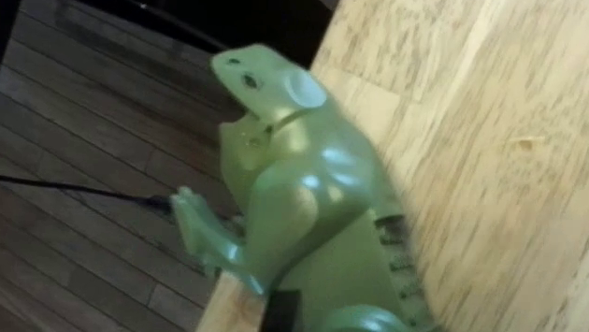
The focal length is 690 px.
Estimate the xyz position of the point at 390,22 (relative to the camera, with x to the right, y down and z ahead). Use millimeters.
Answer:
(31, -46, 224)

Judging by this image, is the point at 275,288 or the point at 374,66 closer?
the point at 275,288

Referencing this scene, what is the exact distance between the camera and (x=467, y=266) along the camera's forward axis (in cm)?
20.7

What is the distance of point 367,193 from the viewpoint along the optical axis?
18.8 cm

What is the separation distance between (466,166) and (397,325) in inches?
2.36

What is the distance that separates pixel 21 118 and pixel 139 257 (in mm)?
370

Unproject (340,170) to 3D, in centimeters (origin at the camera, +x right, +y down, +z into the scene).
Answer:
(1.3, 0.1, 18.9)

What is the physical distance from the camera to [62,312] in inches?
51.96

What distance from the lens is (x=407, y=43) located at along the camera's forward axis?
0.724ft

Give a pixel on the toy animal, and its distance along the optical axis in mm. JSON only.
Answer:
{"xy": [337, 264], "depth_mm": 187}

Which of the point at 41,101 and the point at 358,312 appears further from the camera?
the point at 41,101

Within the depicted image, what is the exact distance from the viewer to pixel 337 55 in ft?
0.761

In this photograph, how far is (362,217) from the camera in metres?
0.186

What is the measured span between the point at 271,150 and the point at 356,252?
3.8 cm

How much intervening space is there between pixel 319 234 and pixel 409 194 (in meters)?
0.044

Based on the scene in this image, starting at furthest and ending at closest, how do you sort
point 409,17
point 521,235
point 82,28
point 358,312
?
1. point 82,28
2. point 409,17
3. point 521,235
4. point 358,312

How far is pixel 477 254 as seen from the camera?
20.6cm

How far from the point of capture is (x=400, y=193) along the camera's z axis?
218 mm
